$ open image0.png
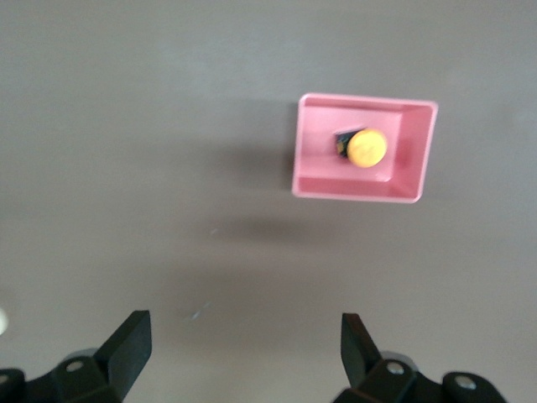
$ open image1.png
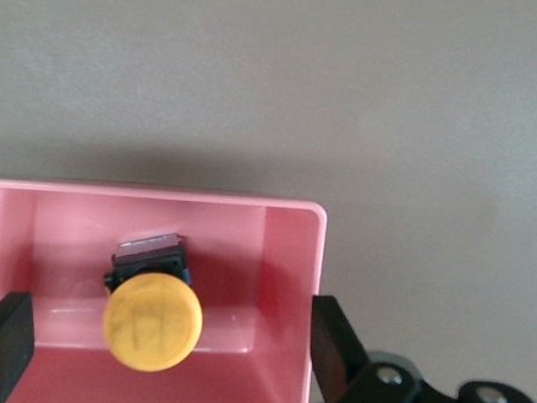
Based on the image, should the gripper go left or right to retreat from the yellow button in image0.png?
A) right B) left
B)

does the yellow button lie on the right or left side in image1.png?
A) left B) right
A)

